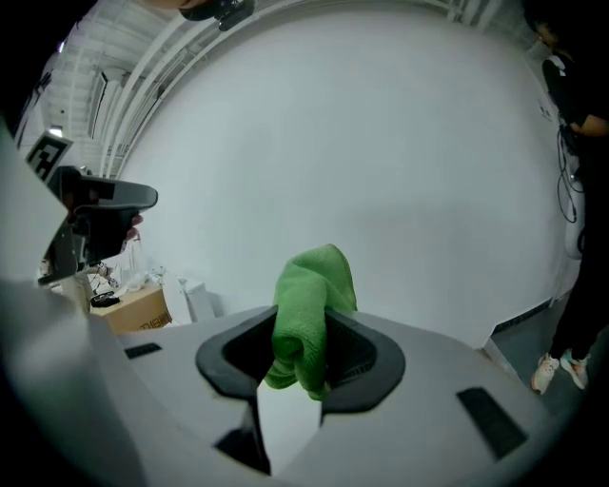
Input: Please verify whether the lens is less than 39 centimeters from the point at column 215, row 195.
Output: Nope.
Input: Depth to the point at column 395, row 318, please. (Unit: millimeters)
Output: 541 millimeters.
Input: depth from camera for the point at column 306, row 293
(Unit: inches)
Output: 3.7 inches.
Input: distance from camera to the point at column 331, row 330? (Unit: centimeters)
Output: 7.9 centimeters.
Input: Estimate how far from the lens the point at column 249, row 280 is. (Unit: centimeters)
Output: 74.0 centimeters.
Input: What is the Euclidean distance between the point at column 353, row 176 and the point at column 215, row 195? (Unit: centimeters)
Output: 71.9 centimeters.
